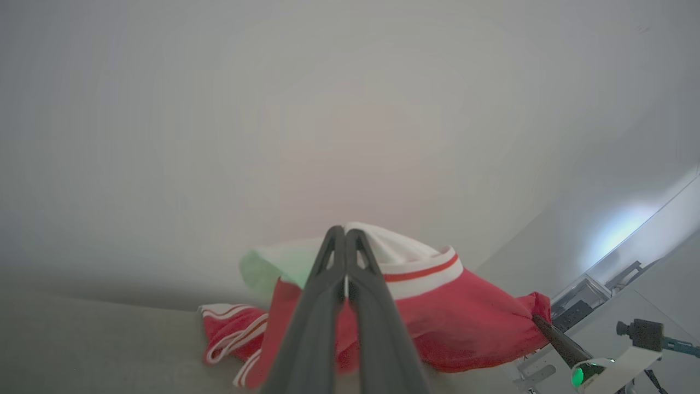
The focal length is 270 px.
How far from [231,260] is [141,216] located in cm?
11.7

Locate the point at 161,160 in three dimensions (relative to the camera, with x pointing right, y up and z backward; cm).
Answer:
(-19.2, 2.7, -27.4)

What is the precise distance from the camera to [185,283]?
35.5cm

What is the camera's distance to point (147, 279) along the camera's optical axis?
33.4 cm

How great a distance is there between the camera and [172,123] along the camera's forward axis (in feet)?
0.867

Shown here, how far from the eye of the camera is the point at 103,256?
0.303m

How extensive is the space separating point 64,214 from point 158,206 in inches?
3.55

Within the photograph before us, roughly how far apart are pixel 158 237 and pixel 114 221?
47 mm

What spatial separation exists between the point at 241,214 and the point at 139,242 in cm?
11.9

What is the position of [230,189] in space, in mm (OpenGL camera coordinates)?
(-137, -2, -313)

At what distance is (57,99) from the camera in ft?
0.746

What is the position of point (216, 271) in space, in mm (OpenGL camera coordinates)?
(-177, -114, -361)

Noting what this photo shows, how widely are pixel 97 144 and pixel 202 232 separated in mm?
138

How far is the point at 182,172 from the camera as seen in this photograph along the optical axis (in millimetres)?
286

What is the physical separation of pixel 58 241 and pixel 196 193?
0.514 feet

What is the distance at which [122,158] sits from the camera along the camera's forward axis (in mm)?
261

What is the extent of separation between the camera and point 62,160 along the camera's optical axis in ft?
0.809

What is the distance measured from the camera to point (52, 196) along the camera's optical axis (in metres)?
0.258
